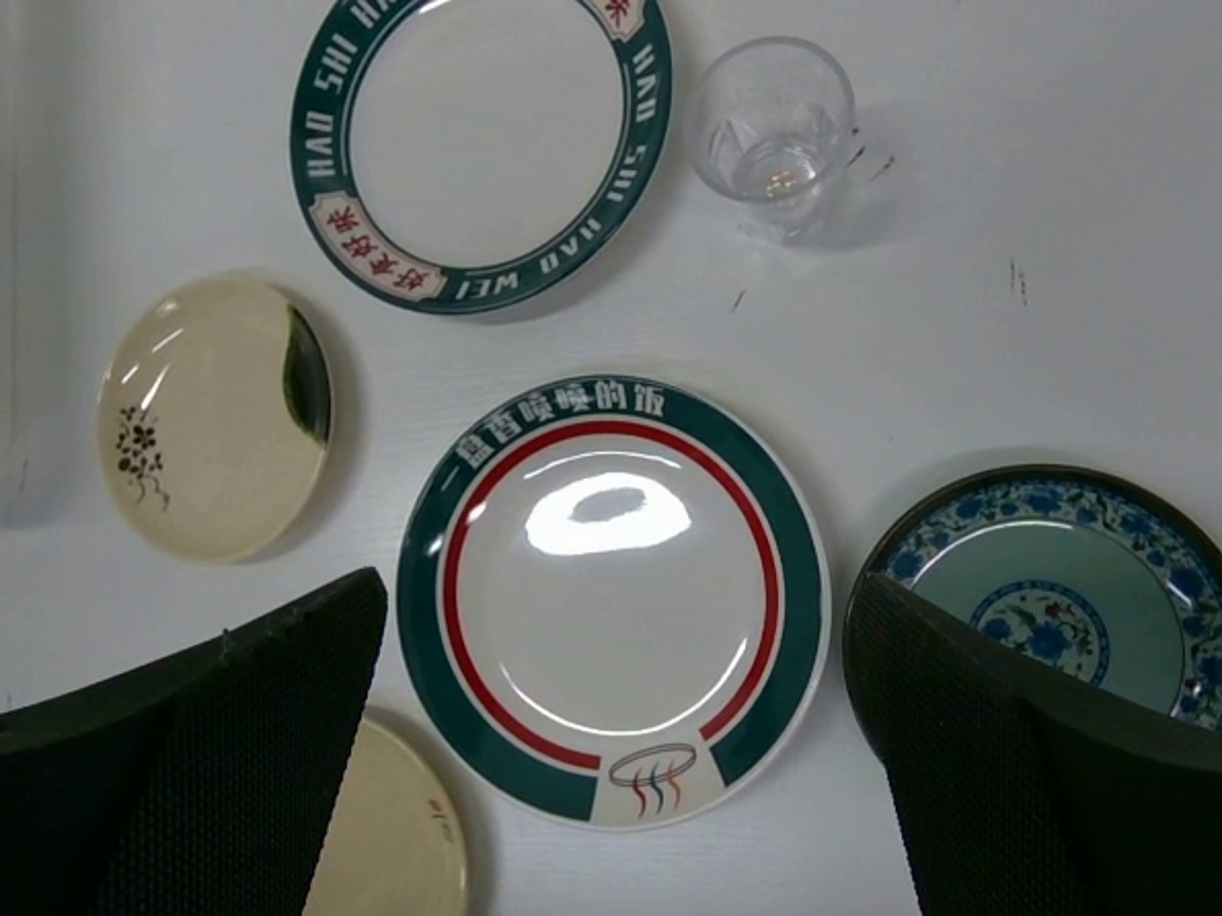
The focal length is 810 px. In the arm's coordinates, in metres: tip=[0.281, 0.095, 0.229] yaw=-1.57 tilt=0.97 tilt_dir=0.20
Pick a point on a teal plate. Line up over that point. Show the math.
Teal plate: pixel (1066, 563)
Spot straight below the gripper: (770, 565)
Gap right in the image ≈ 0.119 m
Gap up in the image ≈ 0.001 m
Image right, in the arm's axes = (cos(yaw), sin(yaw)) = (cos(-1.57), sin(-1.57)) = (0.001, -1.000)
Image up, in the arm's axes = (-sin(yaw), cos(yaw)) = (1.000, 0.001)
Move = gap right · image right + gap up · image up = 0.119 · (0.001, -1.000) + 0.001 · (1.000, 0.001) = (0.001, -0.119) m
Target = tip + move = (0.281, 0.095) + (0.001, -0.119) = (0.282, -0.024) m
Distance to move = √(0.001² + (-0.119)²) = 0.119 m
Already lined up (within 0.02 m)? 0.119 ≥ 0.02, so no
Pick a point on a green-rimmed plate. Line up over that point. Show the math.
Green-rimmed plate: pixel (615, 604)
Spot straight below the gripper: (770, 565)
Gap right in the image ≈ -0.071 m
Gap up in the image ≈ -0.019 m
Image right, in the arm's axes = (cos(yaw), sin(yaw)) = (cos(-1.57), sin(-1.57)) = (0.001, -1.000)
Image up, in the arm's axes = (-sin(yaw), cos(yaw)) = (1.000, 0.001)
Move = gap right · image right + gap up · image up = -0.071 · (0.001, -1.000) + (-0.019) · (1.000, 0.001) = (-0.019, 0.071) m
Target = tip + move = (0.281, 0.095) + (-0.019, 0.071) = (0.262, 0.166) m
Distance to move = √((-0.019)² + 0.071²) = 0.073 m
Already lined up (within 0.02 m)? 0.073 ≥ 0.02, so no
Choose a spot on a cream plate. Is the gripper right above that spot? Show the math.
Cream plate: pixel (212, 411)
Spot straight below the gripper: (770, 565)
Gap right in the image ≈ -0.299 m
Gap up in the image ≈ 0.079 m
Image right, in the arm's axes = (cos(yaw), sin(yaw)) = (cos(-1.57), sin(-1.57)) = (0.001, -1.000)
Image up, in the arm's axes = (-sin(yaw), cos(yaw)) = (1.000, 0.001)
Move = gap right · image right + gap up · image up = -0.299 · (0.001, -1.000) + 0.079 · (1.000, 0.001) = (0.079, 0.299) m
Target = tip + move = (0.281, 0.095) + (0.079, 0.299) = (0.360, 0.394) m
Distance to move = √(0.079² + 0.299²) = 0.309 m
Lined up (within 0.02 m)? 0.309 ≥ 0.02, so no
